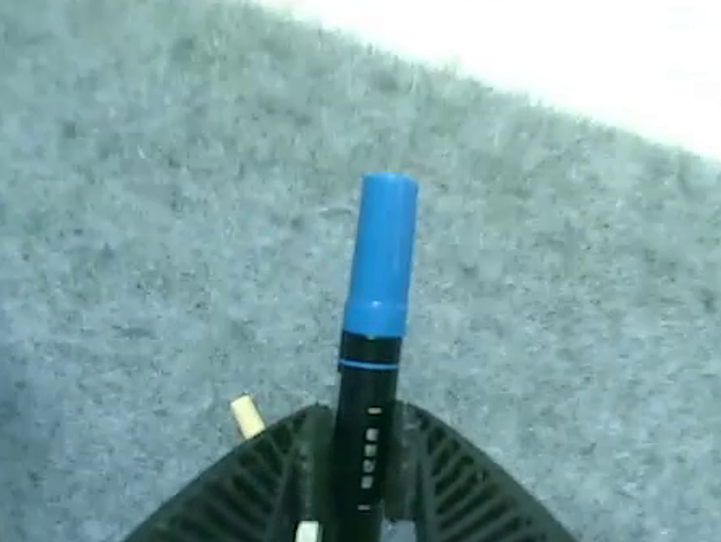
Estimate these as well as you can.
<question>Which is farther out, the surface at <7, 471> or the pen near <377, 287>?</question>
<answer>The farther one is the surface at <7, 471>.</answer>
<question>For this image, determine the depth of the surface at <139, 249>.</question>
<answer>That's 19.1 cm.</answer>
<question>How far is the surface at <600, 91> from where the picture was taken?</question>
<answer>That's 17.1 cm.</answer>
